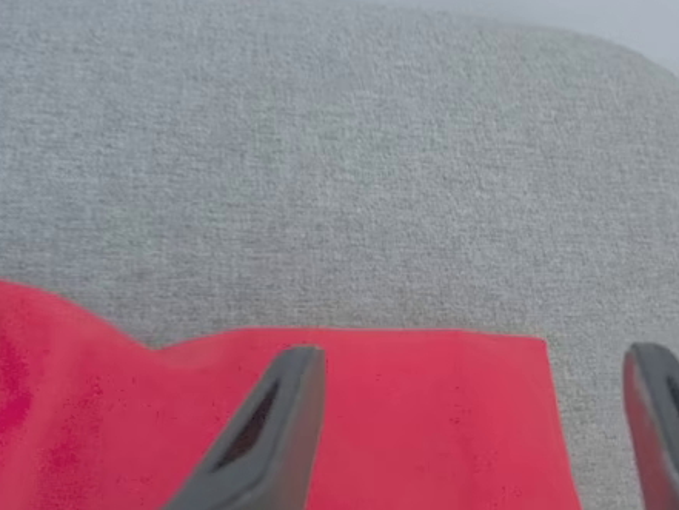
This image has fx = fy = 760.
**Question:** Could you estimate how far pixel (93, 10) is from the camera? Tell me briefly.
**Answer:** Approximately 296 mm.

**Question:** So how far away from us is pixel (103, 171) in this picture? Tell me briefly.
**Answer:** Around 259 mm.

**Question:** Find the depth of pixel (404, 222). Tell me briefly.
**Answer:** 272 mm, roughly.

